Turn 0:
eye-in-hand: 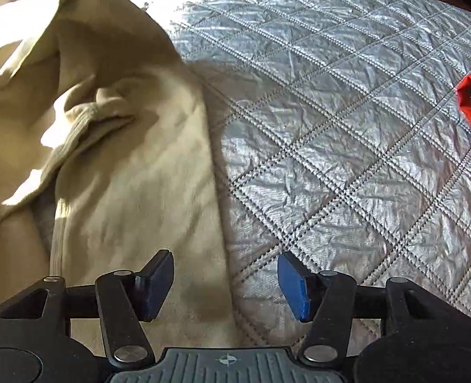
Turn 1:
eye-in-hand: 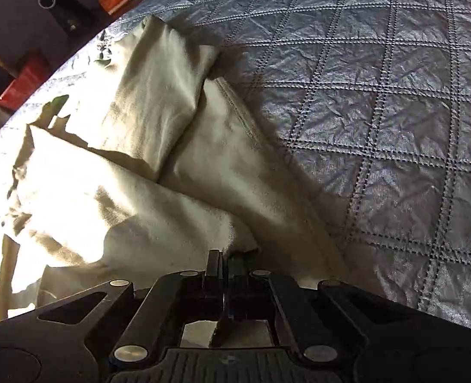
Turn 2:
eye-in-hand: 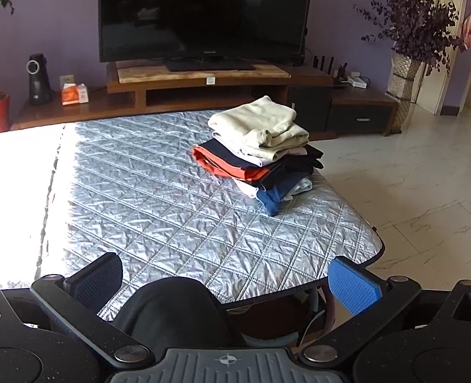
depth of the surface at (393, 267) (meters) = 1.092
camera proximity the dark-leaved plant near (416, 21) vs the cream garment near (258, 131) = cream garment
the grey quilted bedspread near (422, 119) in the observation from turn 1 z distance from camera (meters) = 0.172
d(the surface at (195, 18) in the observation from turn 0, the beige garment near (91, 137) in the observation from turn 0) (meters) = 0.213
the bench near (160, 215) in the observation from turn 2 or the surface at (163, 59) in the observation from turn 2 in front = bench near (160, 215) in the observation from turn 2
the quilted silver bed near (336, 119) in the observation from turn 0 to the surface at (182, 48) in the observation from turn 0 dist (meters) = 0.172
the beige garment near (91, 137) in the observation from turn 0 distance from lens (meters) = 0.211
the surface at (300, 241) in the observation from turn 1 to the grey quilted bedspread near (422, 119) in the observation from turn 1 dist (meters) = 0.108
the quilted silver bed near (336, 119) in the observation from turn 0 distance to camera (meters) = 0.238
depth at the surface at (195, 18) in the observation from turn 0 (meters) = 0.335
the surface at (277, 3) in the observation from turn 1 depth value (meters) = 0.304
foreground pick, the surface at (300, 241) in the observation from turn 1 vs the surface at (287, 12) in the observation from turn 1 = surface at (300, 241) in the observation from turn 1
